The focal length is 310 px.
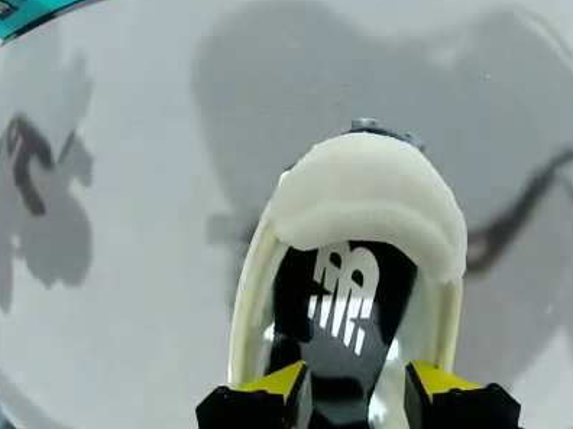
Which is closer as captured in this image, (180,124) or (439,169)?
(439,169)

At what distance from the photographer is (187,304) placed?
0.194m

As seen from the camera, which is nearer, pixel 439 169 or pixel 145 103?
pixel 439 169

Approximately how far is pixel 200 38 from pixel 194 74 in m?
0.029

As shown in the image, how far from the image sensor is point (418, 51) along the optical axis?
0.161 m

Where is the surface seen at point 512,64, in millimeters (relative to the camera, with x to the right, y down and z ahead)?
(144, -111, 149)

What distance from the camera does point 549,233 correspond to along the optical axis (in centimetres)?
15.1

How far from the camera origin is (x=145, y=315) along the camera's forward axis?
0.658ft

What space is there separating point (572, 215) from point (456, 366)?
0.140 meters

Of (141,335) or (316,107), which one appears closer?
(316,107)

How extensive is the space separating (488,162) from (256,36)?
0.168 meters

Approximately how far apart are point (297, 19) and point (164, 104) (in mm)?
102

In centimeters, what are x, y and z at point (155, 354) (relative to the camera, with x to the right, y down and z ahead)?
(-10.5, 10.0, 20.2)

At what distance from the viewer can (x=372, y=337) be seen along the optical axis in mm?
125

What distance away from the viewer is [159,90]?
18.9 cm

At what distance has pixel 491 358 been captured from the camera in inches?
6.38

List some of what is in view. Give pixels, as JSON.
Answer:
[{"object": "dark insole", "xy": [340, 289]}]

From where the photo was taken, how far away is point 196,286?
19.2cm
